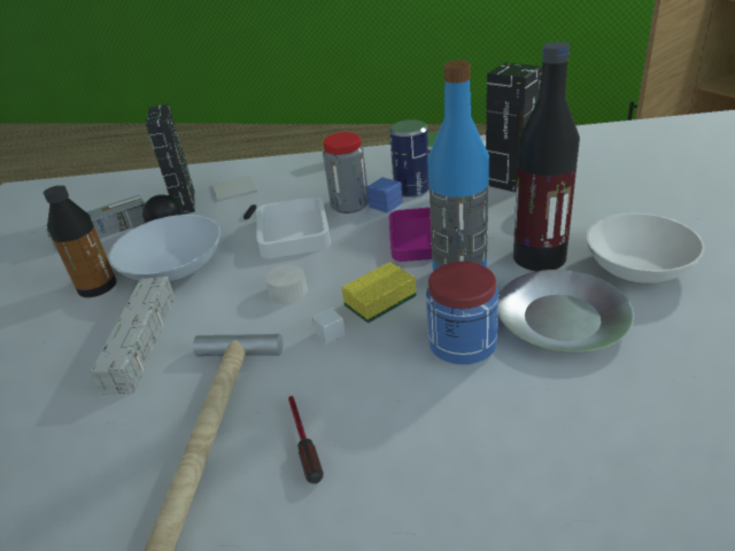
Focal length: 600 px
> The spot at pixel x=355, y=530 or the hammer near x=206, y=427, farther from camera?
the hammer near x=206, y=427
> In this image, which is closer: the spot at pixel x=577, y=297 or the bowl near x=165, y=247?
the spot at pixel x=577, y=297
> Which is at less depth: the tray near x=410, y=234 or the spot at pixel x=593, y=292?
the spot at pixel x=593, y=292
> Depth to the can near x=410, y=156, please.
101.8 cm
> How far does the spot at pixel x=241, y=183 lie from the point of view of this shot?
117.5 cm
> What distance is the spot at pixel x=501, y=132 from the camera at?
100.1 cm
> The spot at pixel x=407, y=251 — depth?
89.4 cm
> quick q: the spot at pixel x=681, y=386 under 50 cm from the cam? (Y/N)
N
